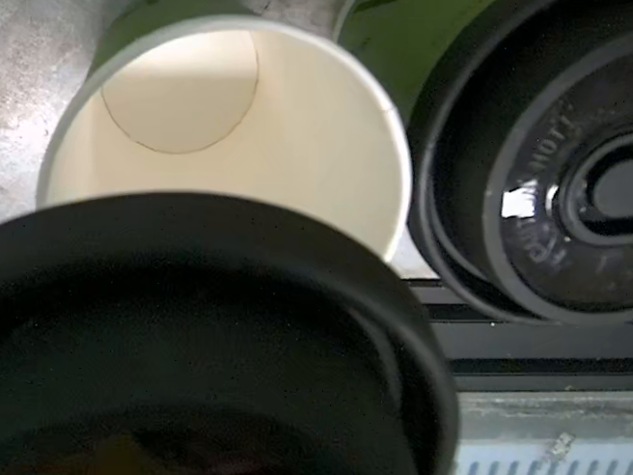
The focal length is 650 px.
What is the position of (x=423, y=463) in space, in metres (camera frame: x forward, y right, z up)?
(0.101, 0.013, -0.029)

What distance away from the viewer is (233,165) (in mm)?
259

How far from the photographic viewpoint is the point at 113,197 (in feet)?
0.241

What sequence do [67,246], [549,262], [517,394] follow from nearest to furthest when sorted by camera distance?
[67,246], [549,262], [517,394]

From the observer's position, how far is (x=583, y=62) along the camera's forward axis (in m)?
0.146

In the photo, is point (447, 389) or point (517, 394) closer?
point (447, 389)

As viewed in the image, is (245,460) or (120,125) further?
(120,125)

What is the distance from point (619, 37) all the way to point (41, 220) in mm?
123

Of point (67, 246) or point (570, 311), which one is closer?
point (67, 246)

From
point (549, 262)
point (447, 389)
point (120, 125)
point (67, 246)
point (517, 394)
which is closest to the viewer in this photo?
point (67, 246)

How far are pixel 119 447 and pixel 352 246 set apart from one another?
3.6 centimetres

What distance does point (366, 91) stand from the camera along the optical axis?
0.150 meters

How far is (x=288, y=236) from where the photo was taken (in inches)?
3.11

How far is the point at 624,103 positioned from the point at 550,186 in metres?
0.021

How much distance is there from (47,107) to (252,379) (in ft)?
0.641

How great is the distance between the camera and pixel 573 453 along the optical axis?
397 mm

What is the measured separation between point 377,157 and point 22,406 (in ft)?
0.374

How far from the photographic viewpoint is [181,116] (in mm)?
251

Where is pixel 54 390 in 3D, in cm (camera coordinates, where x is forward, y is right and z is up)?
(6.8, -2.8, -1.6)

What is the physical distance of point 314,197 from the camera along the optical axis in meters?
0.204

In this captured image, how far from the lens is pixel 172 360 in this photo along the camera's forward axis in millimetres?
70

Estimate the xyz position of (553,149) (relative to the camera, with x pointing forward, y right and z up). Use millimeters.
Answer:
(155, 48, 19)
